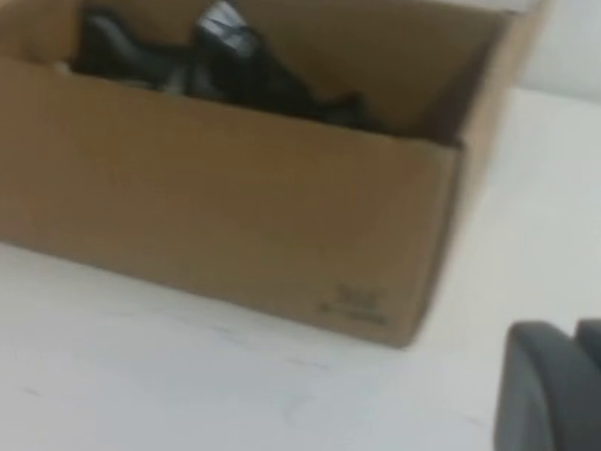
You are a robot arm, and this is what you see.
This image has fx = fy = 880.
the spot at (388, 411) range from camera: 428 mm
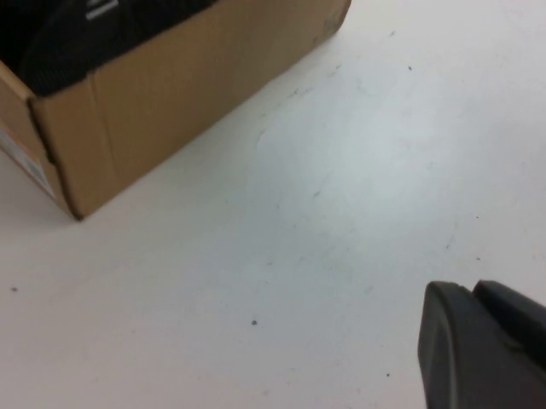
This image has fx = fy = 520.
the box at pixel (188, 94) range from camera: 353 mm
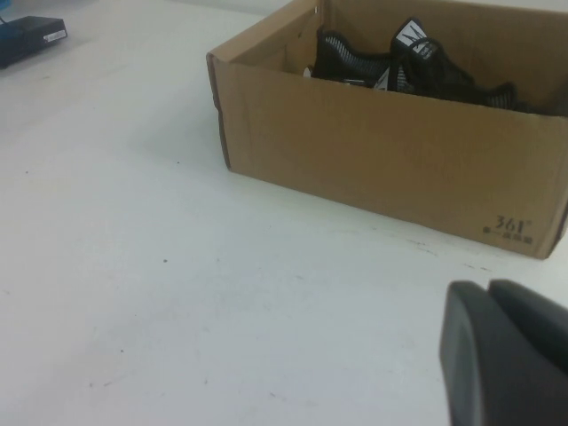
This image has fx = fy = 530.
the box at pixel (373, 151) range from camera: 437 mm
